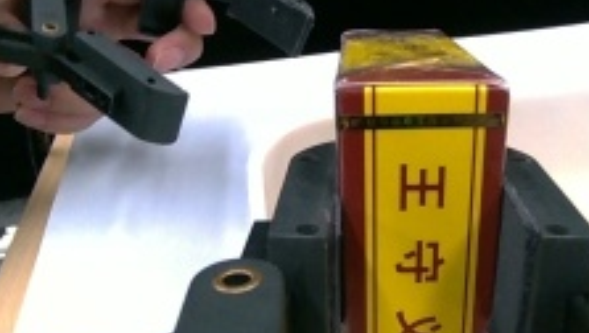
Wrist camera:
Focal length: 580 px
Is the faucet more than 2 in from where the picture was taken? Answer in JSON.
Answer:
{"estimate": null}
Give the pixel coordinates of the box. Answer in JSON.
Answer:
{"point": [421, 252]}
